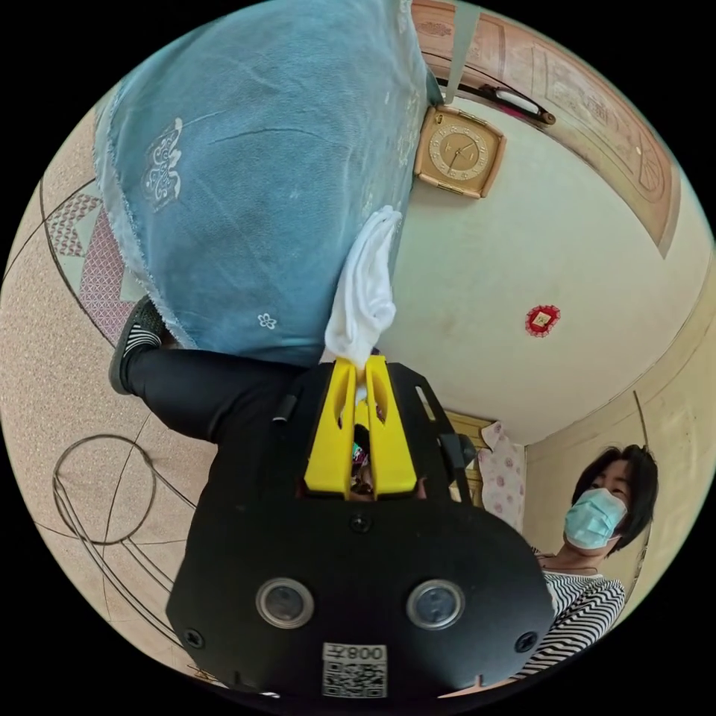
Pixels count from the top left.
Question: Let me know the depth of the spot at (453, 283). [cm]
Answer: About 164.2 centimetres from the camera.

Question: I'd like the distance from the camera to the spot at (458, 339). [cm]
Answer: Close to 209.8 centimetres.

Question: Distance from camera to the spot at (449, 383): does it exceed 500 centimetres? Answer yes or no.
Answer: No.

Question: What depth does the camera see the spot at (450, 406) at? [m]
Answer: Estimated at 3.090 metres.

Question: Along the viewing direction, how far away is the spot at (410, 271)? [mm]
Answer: Estimated at 1689 millimetres.

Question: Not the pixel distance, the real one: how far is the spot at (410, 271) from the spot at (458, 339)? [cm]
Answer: Best guess: 91.6 centimetres.

